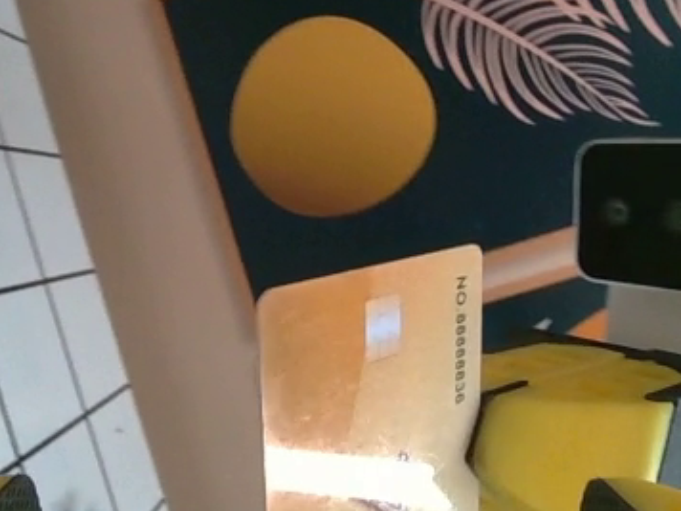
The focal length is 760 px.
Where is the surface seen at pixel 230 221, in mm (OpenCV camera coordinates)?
(-100, -31, 682)

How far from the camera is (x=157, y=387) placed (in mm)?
684

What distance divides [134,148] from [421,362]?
0.59 metres

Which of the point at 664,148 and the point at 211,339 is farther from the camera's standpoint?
the point at 211,339

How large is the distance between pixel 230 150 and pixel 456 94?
0.21m

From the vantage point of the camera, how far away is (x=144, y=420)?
0.69 m

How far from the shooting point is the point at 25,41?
2.042 feet

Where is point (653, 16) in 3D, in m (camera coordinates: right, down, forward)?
(0.264, -0.203, 0.647)

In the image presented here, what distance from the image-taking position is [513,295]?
674mm

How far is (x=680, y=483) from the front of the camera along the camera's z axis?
6.32 inches

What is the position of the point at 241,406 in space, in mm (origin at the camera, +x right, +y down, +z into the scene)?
(-90, 137, 685)

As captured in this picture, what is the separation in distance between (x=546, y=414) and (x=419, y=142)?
53.9 centimetres

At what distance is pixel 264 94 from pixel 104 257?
20.9cm

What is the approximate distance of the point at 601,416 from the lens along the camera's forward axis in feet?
0.50

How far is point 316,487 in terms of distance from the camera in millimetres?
125

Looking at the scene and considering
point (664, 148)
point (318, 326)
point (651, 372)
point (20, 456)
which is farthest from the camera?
point (20, 456)

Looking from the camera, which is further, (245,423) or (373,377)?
(245,423)

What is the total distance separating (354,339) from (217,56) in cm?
59.8

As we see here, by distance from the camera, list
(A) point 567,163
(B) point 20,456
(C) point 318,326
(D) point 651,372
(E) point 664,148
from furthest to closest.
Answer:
1. (A) point 567,163
2. (B) point 20,456
3. (E) point 664,148
4. (D) point 651,372
5. (C) point 318,326

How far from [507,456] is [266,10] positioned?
0.59 metres

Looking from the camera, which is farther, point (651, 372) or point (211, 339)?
point (211, 339)

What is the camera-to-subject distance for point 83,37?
2.238 ft

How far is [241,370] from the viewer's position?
684 millimetres
